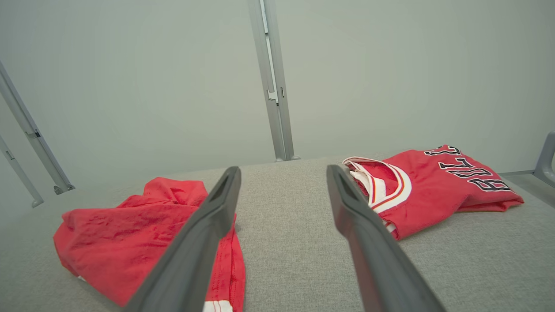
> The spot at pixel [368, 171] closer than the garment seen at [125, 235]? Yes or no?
no
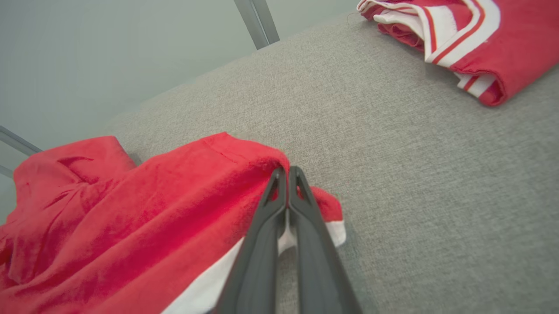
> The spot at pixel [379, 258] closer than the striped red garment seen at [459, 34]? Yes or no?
yes
